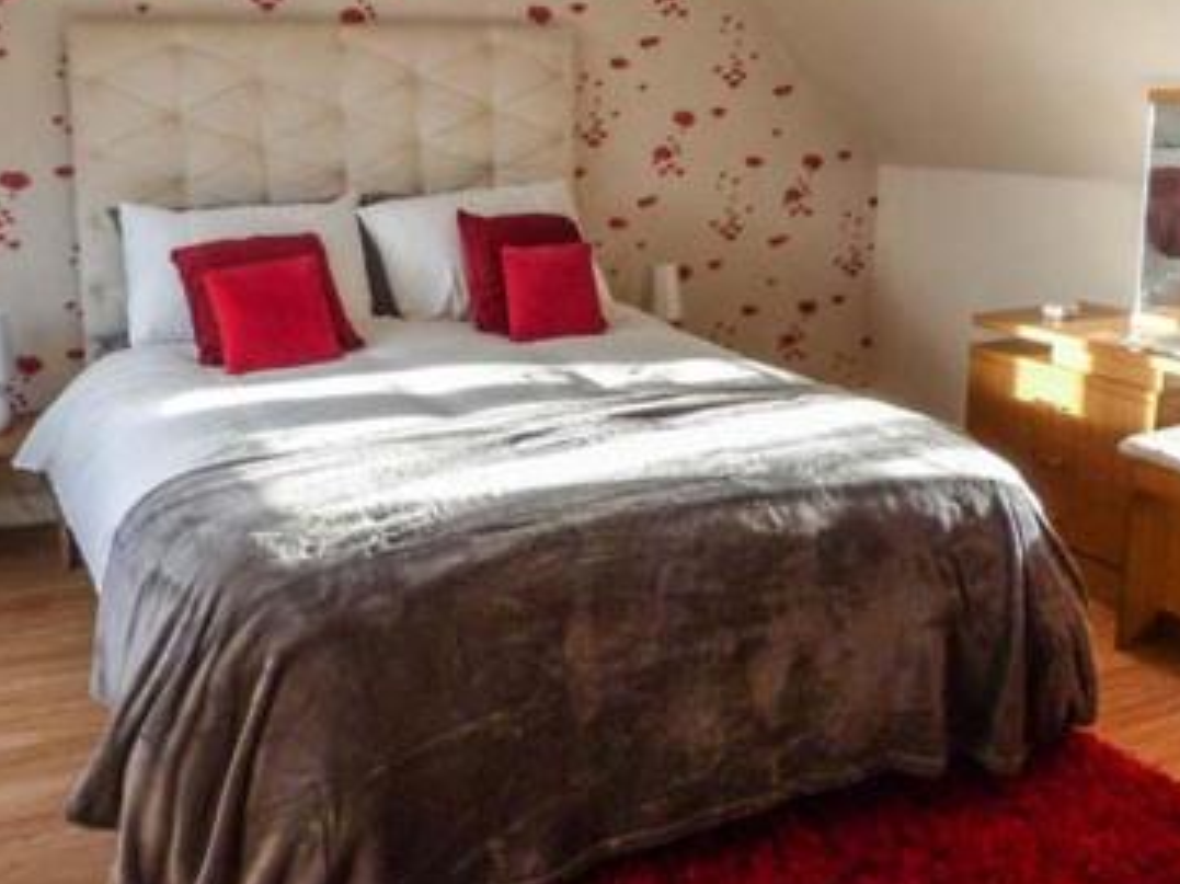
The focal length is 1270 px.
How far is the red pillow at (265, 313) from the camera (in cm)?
315.6
